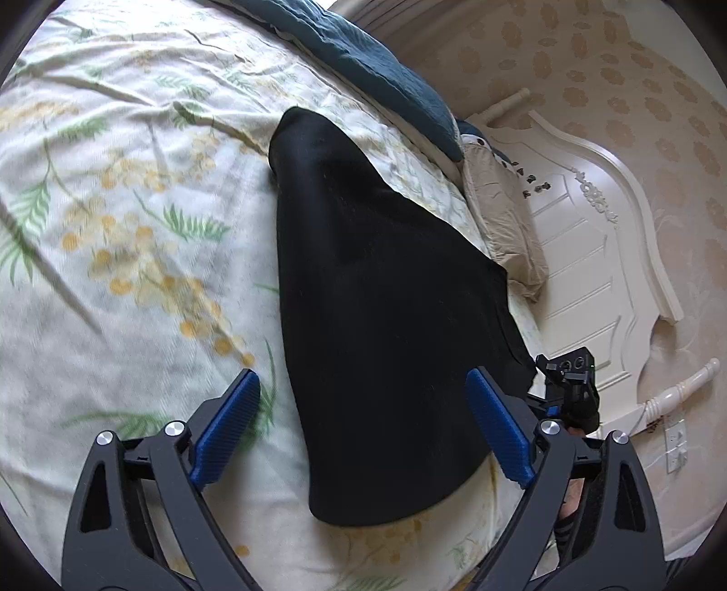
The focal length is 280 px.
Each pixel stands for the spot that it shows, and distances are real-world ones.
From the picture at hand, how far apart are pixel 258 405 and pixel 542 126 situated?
1.38 metres

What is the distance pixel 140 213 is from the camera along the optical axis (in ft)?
0.30

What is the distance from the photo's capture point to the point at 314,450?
0.357 feet

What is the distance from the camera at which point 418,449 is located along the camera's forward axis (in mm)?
135

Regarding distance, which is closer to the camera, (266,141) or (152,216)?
(152,216)

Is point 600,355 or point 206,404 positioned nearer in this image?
point 206,404

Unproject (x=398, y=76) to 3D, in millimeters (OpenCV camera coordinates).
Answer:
(84, -527, 519)

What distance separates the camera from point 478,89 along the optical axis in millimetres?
1092

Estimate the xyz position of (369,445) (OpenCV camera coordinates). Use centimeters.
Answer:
(0.3, 7.0, 11.8)

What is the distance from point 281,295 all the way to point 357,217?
76 mm

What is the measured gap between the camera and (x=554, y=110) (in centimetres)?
90.9

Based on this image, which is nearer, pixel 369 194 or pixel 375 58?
pixel 369 194

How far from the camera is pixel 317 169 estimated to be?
0.16 m

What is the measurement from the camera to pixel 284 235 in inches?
5.67

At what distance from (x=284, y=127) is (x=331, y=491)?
0.719ft

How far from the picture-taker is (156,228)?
95 millimetres

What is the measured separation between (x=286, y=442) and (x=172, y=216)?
0.11 meters
